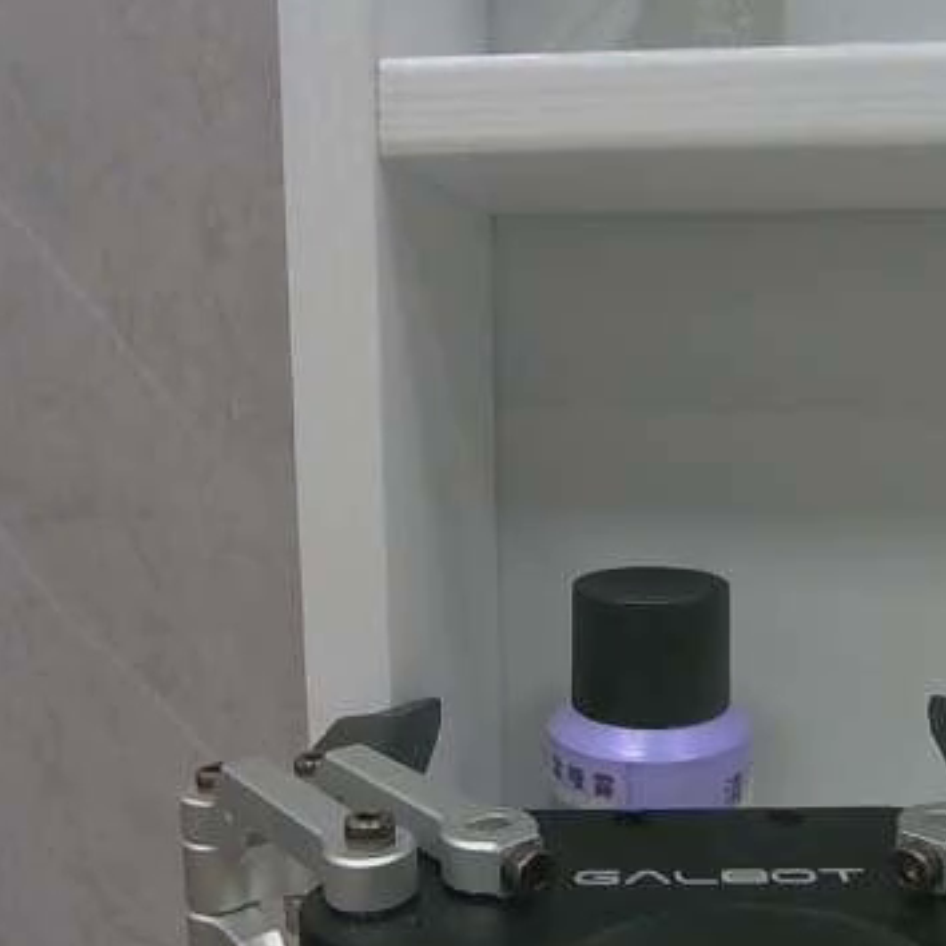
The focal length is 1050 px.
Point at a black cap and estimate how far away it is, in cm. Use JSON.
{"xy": [653, 629], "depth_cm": 21.5}
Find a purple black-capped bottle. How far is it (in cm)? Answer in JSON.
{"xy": [653, 736], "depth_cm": 21.5}
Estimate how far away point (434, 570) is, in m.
0.224
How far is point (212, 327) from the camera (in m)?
0.304
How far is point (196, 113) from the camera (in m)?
0.295
